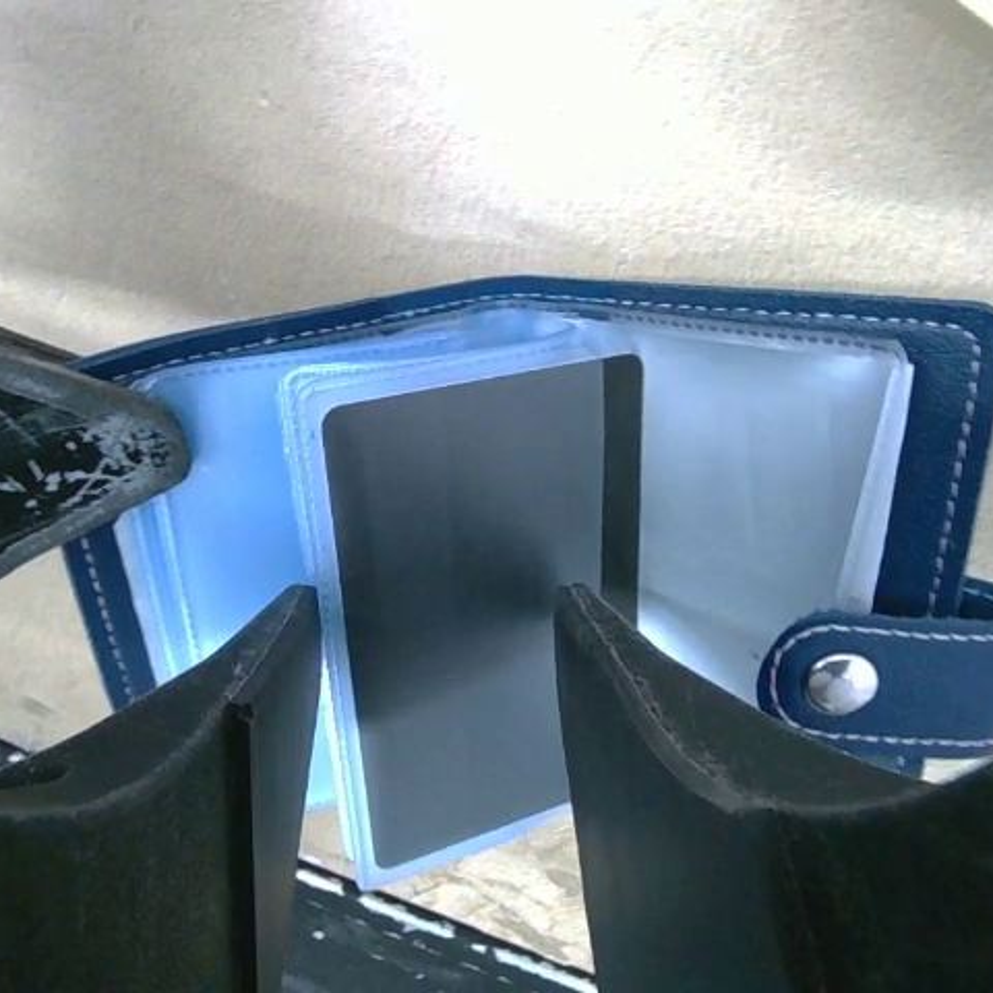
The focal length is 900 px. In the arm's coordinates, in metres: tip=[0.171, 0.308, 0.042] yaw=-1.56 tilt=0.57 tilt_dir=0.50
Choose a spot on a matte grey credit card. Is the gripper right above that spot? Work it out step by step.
Matte grey credit card: at (472, 538)
Going straight down, the gripper lands at: (437, 603)
Offset right in the image ≈ 0.005 m
Offset up in the image ≈ 0.011 m
Image right, in the arm's axes = (cos(yaw), sin(yaw)) = (cos(-1.56), sin(-1.56)) = (0.011, -1.000)
Image up, in the arm's axes = (-sin(yaw), cos(yaw)) = (1.000, 0.011)
Move = offset right × image right + offset up × image up = 0.005 × (0.011, -1.000) + 0.011 × (1.000, 0.011) = (0.011, -0.005) m
Target = tip + move = (0.171, 0.308) + (0.011, -0.005) = (0.182, 0.303) m
Length of the move = √(0.011² + (-0.005)²) = 0.012 m
Lined up (within 0.02 m)? 0.012 < 0.02, so yes
